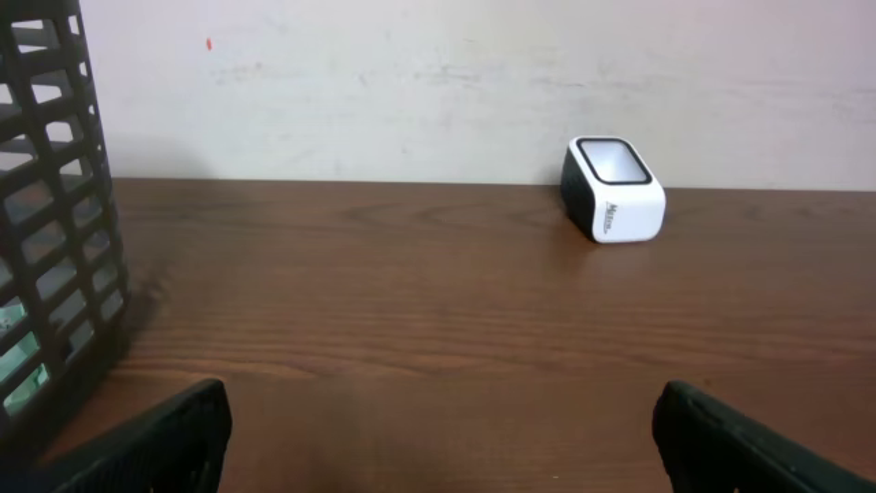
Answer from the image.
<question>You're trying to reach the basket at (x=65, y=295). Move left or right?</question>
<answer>left</answer>
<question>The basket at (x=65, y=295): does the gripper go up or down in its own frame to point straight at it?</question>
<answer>down</answer>
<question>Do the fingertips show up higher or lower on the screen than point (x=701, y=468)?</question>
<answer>higher</answer>
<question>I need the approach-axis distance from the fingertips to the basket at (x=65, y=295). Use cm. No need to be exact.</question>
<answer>14 centimeters</answer>
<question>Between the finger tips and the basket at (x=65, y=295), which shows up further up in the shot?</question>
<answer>the basket at (x=65, y=295)</answer>
